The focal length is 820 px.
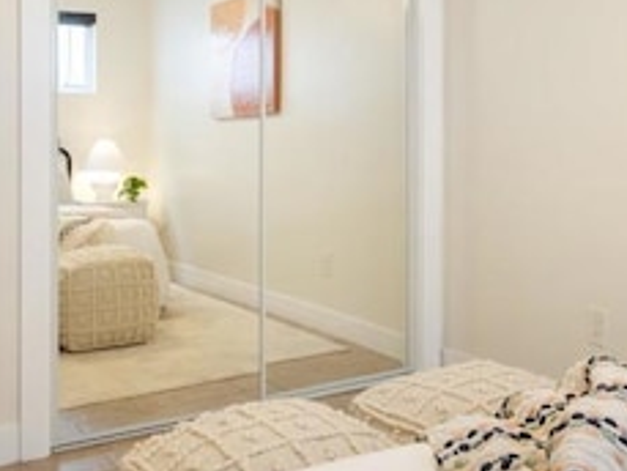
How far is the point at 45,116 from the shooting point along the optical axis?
271cm

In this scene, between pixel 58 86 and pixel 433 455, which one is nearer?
pixel 433 455

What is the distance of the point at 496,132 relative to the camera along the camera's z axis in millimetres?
3272

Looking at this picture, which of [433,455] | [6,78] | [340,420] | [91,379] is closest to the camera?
[433,455]

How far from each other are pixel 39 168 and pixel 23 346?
0.58 metres

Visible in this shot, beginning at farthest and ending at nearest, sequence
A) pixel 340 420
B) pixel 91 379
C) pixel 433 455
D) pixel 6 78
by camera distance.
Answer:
pixel 91 379 → pixel 6 78 → pixel 340 420 → pixel 433 455

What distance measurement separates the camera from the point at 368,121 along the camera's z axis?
11.5 feet

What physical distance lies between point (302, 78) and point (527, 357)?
1436 millimetres

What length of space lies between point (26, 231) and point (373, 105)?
1.52m

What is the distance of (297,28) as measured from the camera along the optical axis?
3.29 meters

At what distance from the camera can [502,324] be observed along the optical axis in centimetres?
332

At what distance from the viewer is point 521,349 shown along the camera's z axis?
3225mm

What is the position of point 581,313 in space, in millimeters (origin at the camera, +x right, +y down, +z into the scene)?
(974, 276, 2917)

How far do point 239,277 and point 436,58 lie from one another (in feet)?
4.15

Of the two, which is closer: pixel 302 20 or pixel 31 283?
pixel 31 283

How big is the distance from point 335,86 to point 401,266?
847 millimetres

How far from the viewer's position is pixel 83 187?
3019 millimetres

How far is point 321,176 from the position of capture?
11.3 feet

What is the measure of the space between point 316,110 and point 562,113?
102 cm

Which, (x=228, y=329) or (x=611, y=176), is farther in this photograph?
(x=228, y=329)

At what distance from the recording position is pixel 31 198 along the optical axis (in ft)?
8.89

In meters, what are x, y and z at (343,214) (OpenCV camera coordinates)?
(0.14, -0.10, 3.50)

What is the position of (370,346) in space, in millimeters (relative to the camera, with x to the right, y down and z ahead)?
(262, 473, 3611)
